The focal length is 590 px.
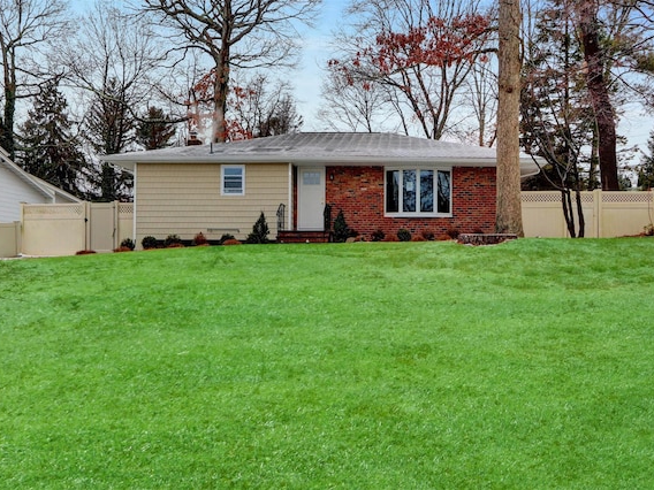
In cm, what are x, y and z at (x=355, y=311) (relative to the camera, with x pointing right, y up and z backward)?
(30, -72, -634)

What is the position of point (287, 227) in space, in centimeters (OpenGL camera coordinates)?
(-115, 52, -1695)

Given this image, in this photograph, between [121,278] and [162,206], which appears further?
[162,206]

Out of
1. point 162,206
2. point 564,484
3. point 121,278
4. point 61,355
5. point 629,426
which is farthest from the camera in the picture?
point 162,206

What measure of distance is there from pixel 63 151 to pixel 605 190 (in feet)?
89.1

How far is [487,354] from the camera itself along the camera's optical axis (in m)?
4.98

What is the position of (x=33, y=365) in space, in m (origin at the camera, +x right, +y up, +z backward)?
(-2.44, -1.00, -4.83)

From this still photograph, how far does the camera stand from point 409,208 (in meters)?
17.3

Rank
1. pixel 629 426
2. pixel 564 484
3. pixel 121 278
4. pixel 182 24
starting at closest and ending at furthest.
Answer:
1. pixel 564 484
2. pixel 629 426
3. pixel 121 278
4. pixel 182 24

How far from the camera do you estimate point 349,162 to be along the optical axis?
16905mm

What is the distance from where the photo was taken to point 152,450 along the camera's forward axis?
347 centimetres

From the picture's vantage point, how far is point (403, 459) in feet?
11.1

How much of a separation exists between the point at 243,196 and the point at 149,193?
2.81 m

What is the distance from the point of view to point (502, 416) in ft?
12.7

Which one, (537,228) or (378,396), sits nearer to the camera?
(378,396)

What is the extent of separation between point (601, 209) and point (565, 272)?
404 inches

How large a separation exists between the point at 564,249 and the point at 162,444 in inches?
327

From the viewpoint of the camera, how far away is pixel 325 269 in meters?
8.81

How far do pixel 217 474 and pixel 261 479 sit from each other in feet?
0.84

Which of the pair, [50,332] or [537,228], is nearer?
[50,332]

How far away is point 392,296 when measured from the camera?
7011 millimetres

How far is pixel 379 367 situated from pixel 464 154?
13.2 meters

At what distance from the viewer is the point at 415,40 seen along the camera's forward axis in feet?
86.3
